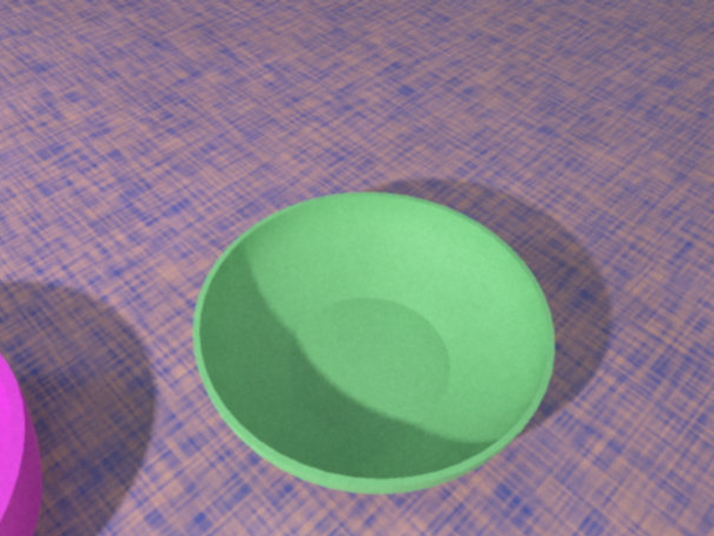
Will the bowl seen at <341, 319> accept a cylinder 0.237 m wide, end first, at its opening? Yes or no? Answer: No.
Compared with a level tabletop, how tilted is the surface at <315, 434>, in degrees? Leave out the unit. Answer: 26
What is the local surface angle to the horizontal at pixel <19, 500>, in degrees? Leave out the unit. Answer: 83
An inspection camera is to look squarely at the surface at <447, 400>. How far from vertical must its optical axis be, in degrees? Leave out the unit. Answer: 23
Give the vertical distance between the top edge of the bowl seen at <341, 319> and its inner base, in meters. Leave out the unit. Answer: 0.034
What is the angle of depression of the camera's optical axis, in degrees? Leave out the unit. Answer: 49
